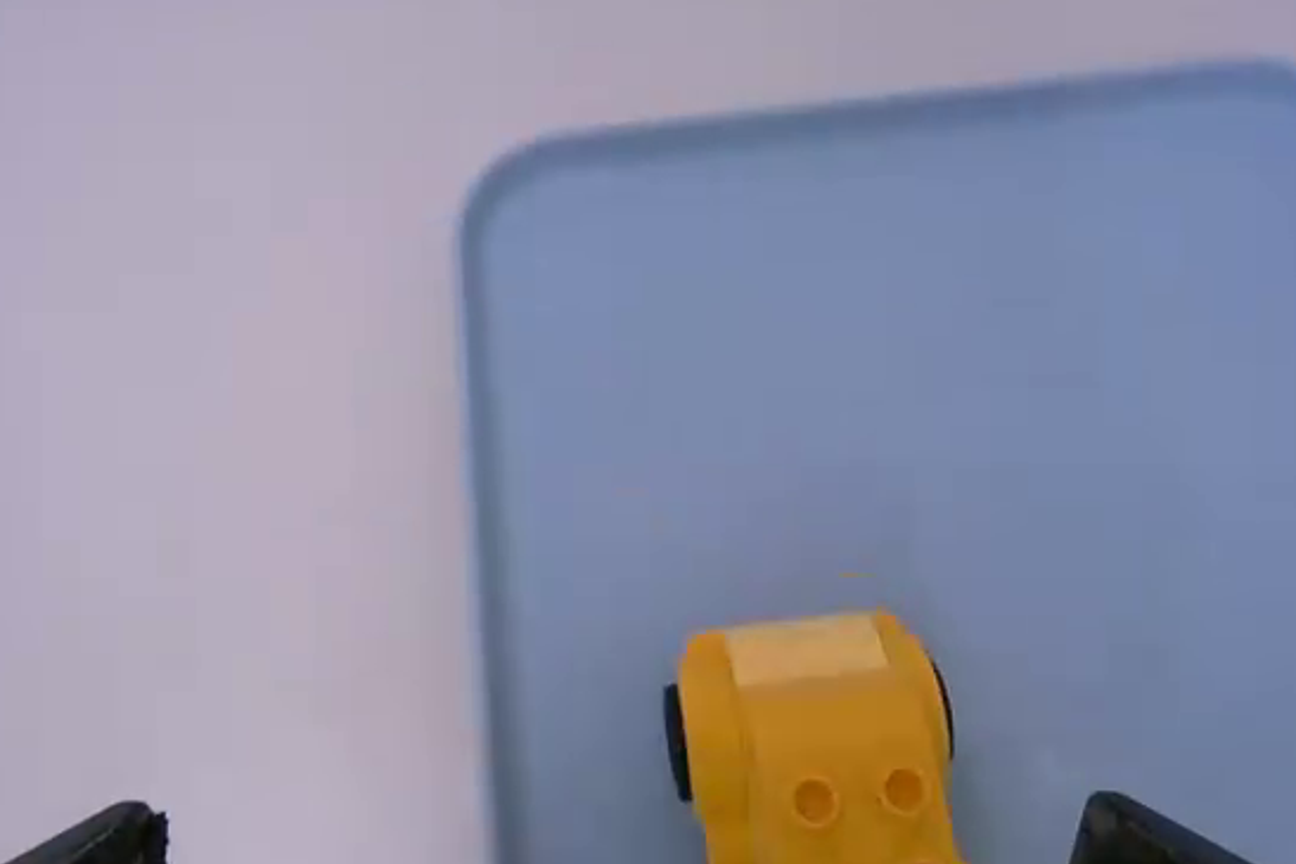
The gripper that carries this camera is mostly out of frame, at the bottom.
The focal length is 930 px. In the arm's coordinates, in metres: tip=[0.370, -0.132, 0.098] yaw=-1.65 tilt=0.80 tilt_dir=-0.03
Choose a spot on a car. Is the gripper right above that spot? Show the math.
Car: at (839, 798)
Spot straight below the gripper: (651, 850)
Gap right in the picture ≈ 0.035 m
Gap up in the picture ≈ 0.009 m
Picture right, in the arm's axes = (cos(yaw), sin(yaw)) = (cos(-1.65), sin(-1.65)) = (-0.079, -0.997)
Picture up, in the arm's axes = (-sin(yaw), cos(yaw)) = (0.997, -0.079)
Move = gap right × picture right + gap up × picture up = 0.035 × (-0.079, -0.997) + 0.009 × (0.997, -0.079) = (0.006, -0.036) m
Goal = tip + move = (0.370, -0.132) + (0.006, -0.036) = (0.376, -0.168) m
Distance to move = √(0.006² + (-0.036)²) = 0.036 m
Lined up (within 0.02 m)? 0.036 ≥ 0.02, so no
